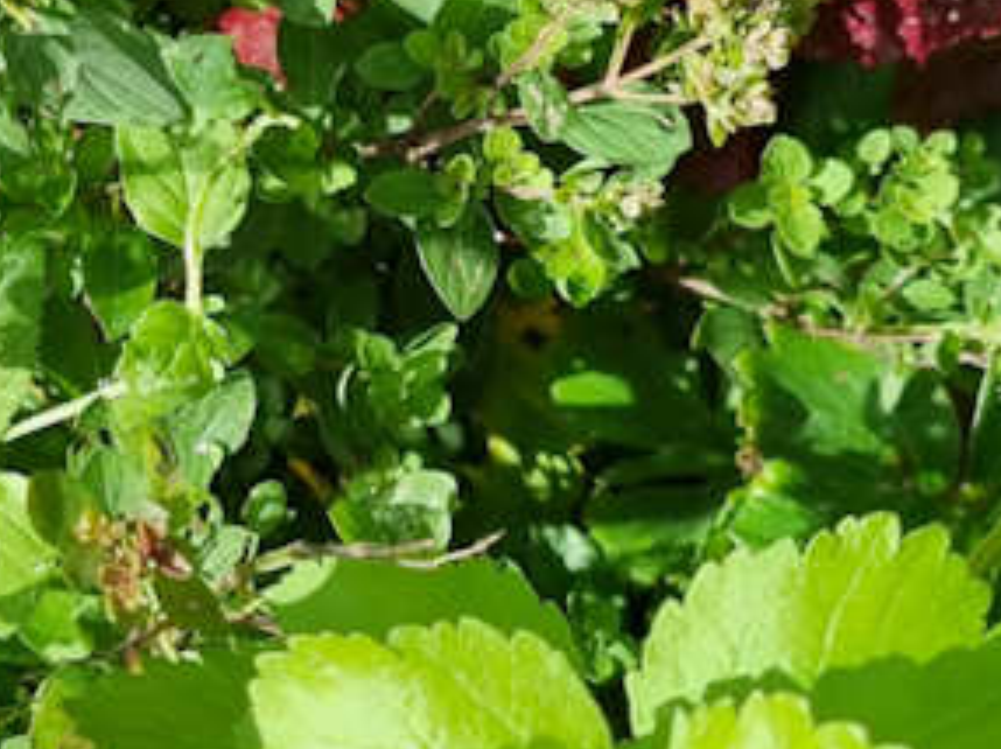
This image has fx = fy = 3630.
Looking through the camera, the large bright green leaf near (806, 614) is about 53cm away.
